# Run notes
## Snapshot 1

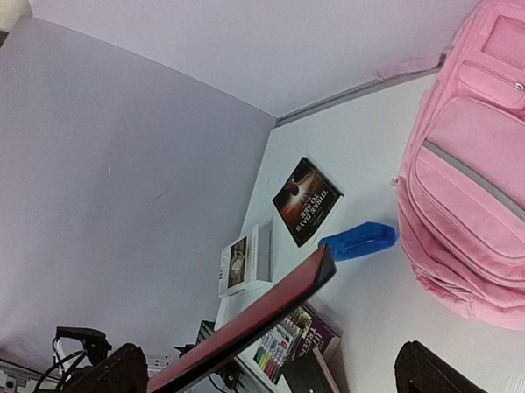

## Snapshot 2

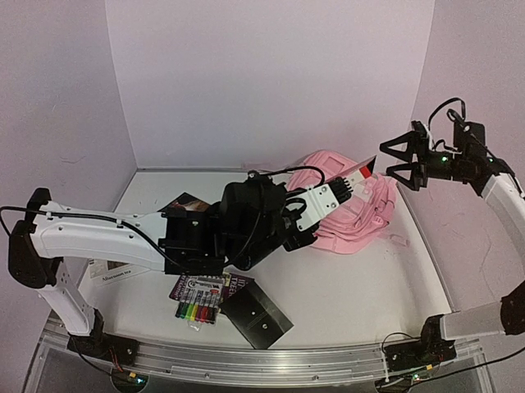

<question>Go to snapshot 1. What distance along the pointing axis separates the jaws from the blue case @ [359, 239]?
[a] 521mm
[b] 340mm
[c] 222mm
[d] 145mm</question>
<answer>b</answer>
